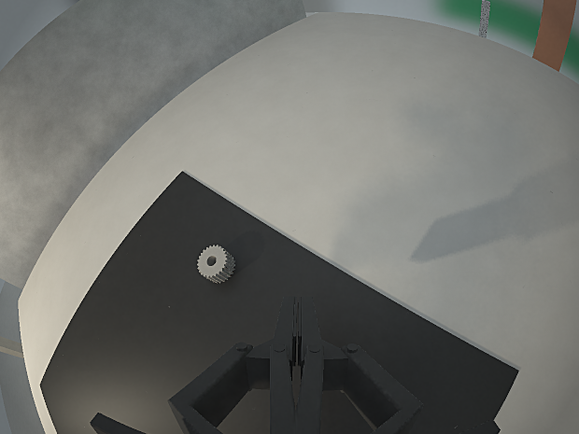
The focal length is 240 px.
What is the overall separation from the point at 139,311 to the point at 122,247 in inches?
4.07

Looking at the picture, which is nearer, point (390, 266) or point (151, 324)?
point (390, 266)

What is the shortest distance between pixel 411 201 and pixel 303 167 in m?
0.120

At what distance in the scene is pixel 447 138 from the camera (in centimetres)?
23.8

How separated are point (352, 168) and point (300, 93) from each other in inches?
7.18

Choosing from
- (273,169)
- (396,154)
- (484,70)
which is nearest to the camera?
(396,154)

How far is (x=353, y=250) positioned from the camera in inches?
7.96

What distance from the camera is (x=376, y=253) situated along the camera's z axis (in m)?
0.195

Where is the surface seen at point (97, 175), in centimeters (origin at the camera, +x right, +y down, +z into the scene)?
(-42.4, -9.1, 41.7)

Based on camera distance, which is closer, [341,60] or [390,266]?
[390,266]

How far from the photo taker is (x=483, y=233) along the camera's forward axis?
0.174 metres

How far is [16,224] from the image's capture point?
0.320 meters

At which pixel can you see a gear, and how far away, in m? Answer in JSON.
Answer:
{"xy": [219, 268], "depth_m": 0.203}

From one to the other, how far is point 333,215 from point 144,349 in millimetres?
238

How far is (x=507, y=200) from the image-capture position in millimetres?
180

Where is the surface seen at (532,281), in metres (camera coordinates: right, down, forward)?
(0.220, 0.058, 0.136)

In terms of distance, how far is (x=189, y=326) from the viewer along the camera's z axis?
199 mm

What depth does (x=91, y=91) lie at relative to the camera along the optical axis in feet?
1.216
